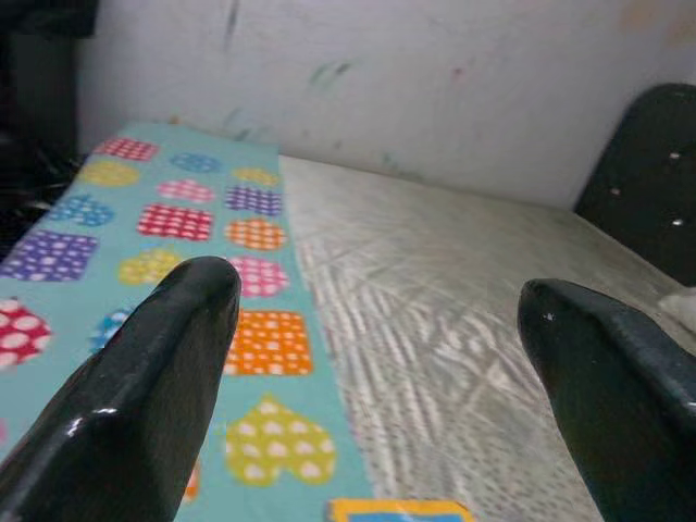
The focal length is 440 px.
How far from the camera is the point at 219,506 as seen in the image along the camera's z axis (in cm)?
40.1

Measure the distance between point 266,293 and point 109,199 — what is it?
0.378 meters

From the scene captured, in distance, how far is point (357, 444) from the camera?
0.507 m

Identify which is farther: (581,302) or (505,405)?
(505,405)

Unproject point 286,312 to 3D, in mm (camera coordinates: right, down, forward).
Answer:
(-105, 77, 682)

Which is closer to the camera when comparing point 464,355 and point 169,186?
point 464,355

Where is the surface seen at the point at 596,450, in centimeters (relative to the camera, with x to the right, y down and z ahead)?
(4.0, 3.1, 7.4)

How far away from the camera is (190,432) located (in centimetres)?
7.7

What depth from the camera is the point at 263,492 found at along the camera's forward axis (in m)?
0.424

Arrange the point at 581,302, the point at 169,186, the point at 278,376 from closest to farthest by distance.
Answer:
the point at 581,302 < the point at 278,376 < the point at 169,186

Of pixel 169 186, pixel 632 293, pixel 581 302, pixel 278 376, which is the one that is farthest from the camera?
pixel 632 293

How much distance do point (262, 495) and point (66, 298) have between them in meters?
0.371

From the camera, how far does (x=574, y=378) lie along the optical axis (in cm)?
8.0

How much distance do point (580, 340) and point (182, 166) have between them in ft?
3.562

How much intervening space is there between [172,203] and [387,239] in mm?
470

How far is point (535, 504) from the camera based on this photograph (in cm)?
50.4

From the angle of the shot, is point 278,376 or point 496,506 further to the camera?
point 278,376

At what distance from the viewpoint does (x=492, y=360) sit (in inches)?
28.66

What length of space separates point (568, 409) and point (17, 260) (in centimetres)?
73.5

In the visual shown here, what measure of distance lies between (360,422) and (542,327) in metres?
0.485

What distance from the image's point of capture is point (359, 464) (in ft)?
1.583

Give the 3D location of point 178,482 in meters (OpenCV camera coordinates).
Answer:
(-0.030, 0.037, 0.075)

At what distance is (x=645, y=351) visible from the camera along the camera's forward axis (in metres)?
0.066
